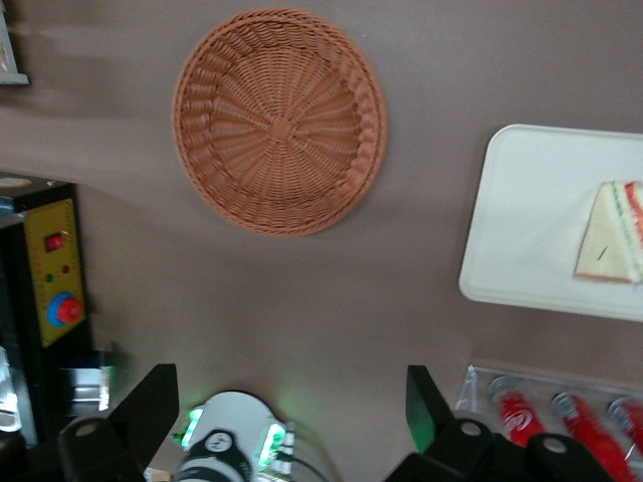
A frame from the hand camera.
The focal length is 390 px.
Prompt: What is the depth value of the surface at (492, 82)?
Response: Approximately 51.3cm

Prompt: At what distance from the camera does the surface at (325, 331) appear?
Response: Approximately 67.5cm

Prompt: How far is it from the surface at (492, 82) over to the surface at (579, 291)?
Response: Approximately 34.0cm

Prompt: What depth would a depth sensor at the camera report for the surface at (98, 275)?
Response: Approximately 69.7cm

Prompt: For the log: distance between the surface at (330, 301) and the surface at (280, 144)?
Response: Approximately 26.7cm

